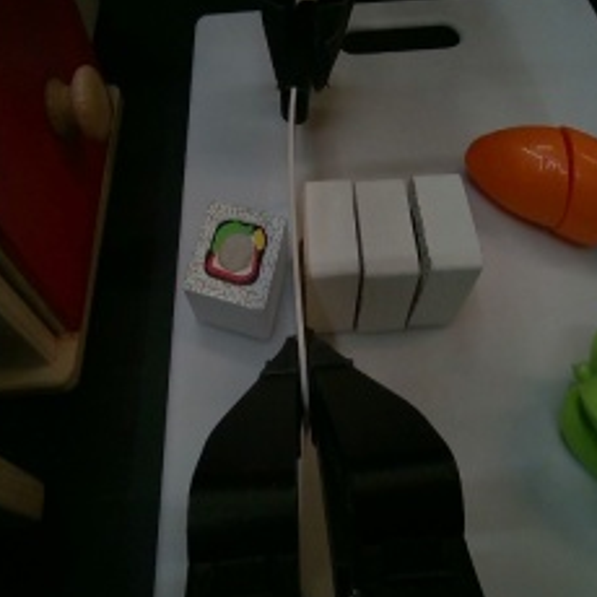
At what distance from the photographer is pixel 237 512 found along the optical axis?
0.07 m

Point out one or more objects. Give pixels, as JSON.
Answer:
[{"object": "white cutting board", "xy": [455, 68]}, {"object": "orange toy vegetable", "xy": [556, 172]}, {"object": "knob", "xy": [89, 105]}, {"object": "thin knife blade", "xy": [297, 203]}]

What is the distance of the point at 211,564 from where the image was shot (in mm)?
71

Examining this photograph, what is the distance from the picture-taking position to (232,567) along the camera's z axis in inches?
2.79

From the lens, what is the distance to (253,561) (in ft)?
0.23
